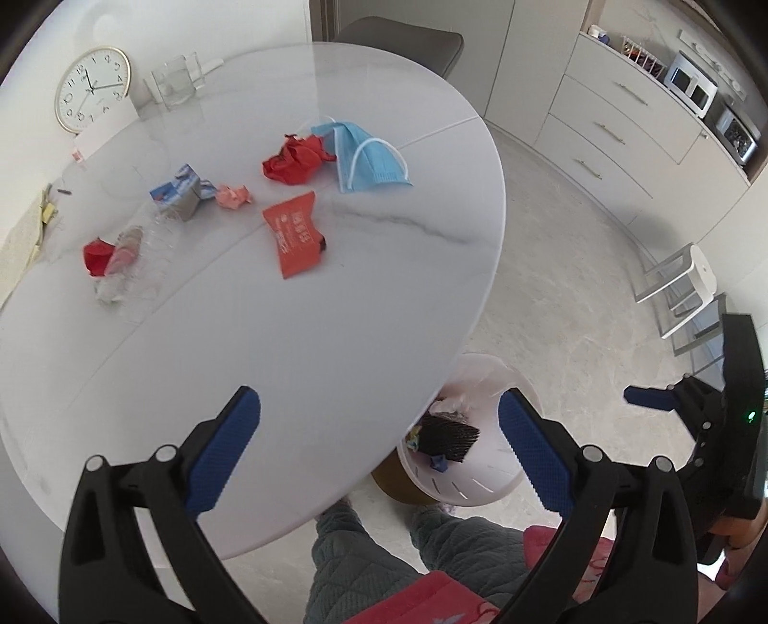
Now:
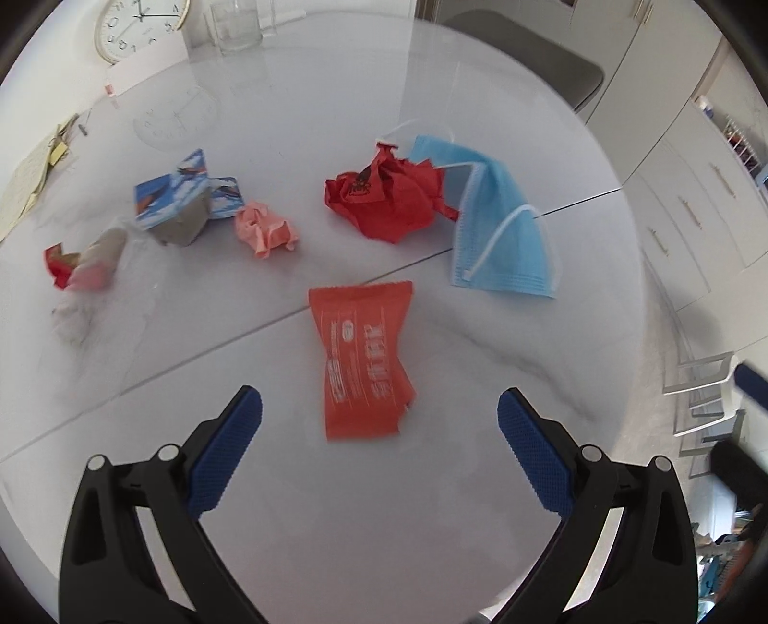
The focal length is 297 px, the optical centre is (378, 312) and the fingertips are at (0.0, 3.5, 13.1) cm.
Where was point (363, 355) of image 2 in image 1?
[293, 224]
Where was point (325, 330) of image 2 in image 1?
[273, 222]
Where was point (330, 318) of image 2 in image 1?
[274, 217]
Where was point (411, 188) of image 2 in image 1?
[306, 151]
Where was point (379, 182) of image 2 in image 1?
[289, 153]
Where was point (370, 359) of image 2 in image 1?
[297, 224]
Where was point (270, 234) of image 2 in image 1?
[237, 191]
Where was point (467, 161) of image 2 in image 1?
[332, 128]
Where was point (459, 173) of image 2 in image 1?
[330, 135]
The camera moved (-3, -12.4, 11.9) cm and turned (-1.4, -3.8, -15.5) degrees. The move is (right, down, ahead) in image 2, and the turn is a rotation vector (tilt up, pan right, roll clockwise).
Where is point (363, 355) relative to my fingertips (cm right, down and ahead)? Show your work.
Match in image 1: (293, 224)
Lens distortion: too large to triangulate
Depth ≈ 14.1 cm
Right of the camera = (x − centre x) × depth ÷ focal length = (363 − 378) × 14.1 ÷ 297 = -0.7 cm
Down from the camera = (y − centre y) × depth ÷ focal length = (355 − 312) × 14.1 ÷ 297 = 2.0 cm
Offset = (right, down, depth) − fingertips = (-0.7, 2.0, 14.1) − (0.0, 3.5, 13.1) = (-0.7, -1.5, 1.0) cm
Between the fingers? maybe
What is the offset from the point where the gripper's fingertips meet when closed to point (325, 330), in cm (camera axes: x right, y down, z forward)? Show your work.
Match in image 1: (273, 222)
Lens distortion: too large to triangulate
Depth ≈ 14.8 cm
Right of the camera = (x − centre x) × depth ÷ focal length = (325 − 378) × 14.8 ÷ 297 = -2.6 cm
Down from the camera = (y − centre y) × depth ÷ focal length = (330 − 312) × 14.8 ÷ 297 = 0.9 cm
Offset = (right, down, depth) − fingertips = (-2.6, 0.9, 14.8) − (0.0, 3.5, 13.1) = (-2.6, -2.6, 1.7) cm
Between the fingers? no
